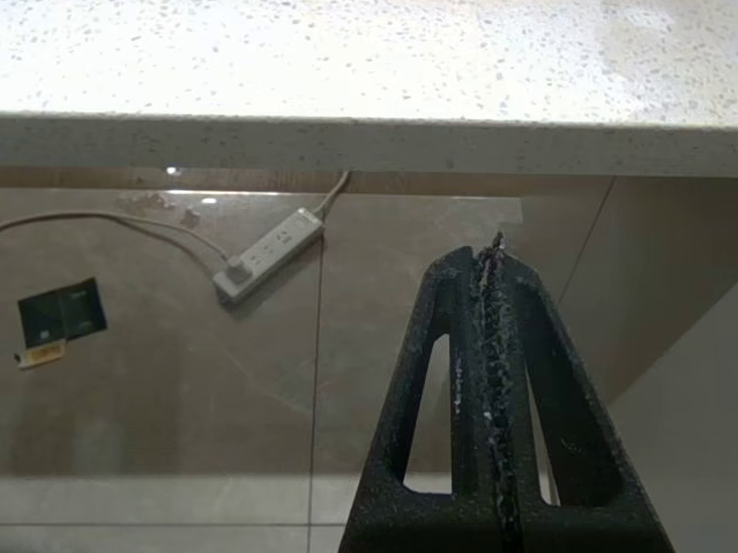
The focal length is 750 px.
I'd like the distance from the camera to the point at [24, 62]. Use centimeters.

37.1 cm

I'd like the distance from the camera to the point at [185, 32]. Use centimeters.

38.2 cm

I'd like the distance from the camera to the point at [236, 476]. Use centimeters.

110.9 cm

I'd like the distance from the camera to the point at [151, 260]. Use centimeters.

131.6 cm

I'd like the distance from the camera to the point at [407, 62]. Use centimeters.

37.1 cm

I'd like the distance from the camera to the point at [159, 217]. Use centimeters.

136.7 cm

